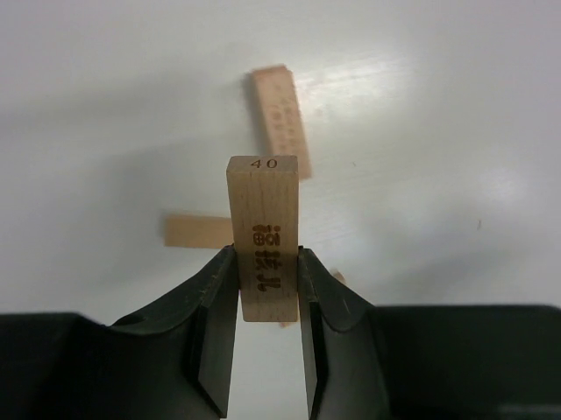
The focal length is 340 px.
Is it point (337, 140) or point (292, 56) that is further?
point (337, 140)

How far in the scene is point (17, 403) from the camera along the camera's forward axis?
30 mm

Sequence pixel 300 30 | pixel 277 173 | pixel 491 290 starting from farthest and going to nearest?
1. pixel 491 290
2. pixel 300 30
3. pixel 277 173

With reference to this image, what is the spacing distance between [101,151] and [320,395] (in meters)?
0.26

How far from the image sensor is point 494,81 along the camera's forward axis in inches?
12.23

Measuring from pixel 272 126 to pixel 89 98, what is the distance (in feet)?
0.47

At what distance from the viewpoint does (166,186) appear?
0.942 ft

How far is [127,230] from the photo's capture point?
29.2cm

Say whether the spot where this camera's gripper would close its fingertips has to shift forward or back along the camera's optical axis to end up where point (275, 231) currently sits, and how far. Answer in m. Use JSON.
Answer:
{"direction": "back", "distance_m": 0.021}

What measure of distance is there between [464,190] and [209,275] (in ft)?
1.01

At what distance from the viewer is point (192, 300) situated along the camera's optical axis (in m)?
0.09

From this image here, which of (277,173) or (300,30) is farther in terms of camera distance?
(300,30)

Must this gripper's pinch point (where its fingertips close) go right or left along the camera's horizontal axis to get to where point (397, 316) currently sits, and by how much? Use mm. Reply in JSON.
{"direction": "right", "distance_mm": 18}

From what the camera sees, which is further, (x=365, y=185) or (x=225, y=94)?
(x=365, y=185)

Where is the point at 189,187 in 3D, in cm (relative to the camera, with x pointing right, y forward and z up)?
(-8.0, 29.1, 1.9)

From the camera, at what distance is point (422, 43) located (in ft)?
0.95

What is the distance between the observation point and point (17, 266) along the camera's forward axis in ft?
0.93

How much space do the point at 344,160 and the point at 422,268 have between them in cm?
14.5

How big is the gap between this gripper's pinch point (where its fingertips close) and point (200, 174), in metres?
0.16

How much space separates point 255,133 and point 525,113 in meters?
0.26

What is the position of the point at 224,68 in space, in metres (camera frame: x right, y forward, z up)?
(-0.046, 0.269, 0.112)

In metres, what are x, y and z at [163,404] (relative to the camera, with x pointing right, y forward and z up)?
(-0.022, 0.062, -0.036)

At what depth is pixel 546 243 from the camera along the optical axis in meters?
0.37

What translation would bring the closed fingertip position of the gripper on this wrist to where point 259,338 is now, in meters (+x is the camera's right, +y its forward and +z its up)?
(-0.018, 0.195, -0.110)

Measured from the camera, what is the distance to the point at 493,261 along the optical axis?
369 mm

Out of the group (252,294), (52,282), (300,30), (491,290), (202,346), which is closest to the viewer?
(202,346)

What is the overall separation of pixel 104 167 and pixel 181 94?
0.09 m
